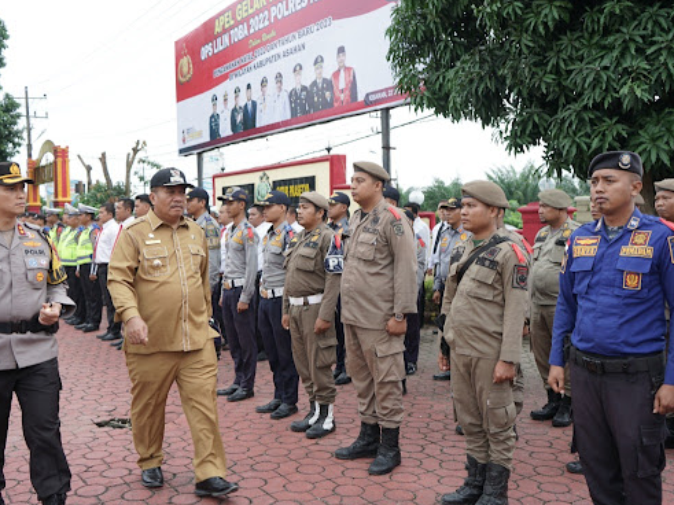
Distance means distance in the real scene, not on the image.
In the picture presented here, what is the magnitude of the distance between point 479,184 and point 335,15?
12356 mm

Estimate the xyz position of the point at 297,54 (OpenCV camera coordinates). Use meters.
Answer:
(-1.05, -5.20, 16.82)

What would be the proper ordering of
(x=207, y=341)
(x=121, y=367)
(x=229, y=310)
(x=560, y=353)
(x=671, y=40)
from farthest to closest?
(x=121, y=367), (x=229, y=310), (x=671, y=40), (x=207, y=341), (x=560, y=353)

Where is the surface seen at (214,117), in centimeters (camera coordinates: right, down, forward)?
(-417, -462, 2186)

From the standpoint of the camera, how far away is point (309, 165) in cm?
1362

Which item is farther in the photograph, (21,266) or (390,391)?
(390,391)

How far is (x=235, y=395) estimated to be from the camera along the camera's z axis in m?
6.39

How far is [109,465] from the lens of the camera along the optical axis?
4699 mm

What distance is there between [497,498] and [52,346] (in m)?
2.69

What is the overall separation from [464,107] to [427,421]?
9.98 ft

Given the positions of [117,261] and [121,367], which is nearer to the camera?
[117,261]

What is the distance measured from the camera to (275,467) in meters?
4.63

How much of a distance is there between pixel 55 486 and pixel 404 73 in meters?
5.39

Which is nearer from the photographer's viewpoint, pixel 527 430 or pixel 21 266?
pixel 21 266

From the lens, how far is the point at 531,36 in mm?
5727

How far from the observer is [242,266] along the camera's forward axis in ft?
21.6

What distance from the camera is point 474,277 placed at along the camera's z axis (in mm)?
3908

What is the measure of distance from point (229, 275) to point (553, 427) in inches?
133

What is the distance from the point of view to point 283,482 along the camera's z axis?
14.3 feet

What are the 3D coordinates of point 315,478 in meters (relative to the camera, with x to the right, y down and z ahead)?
(-0.15, 1.54, 4.41)

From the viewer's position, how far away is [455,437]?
207 inches

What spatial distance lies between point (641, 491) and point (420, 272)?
469 cm

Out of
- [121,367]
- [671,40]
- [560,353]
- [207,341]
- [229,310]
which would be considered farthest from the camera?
[121,367]
